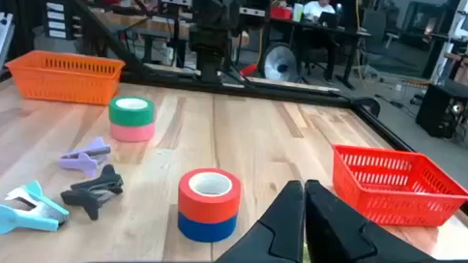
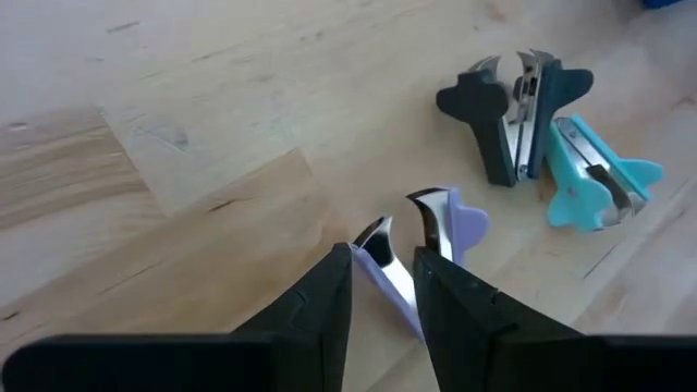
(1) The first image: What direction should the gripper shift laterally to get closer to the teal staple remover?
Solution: left
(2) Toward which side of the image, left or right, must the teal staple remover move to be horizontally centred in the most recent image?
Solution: left
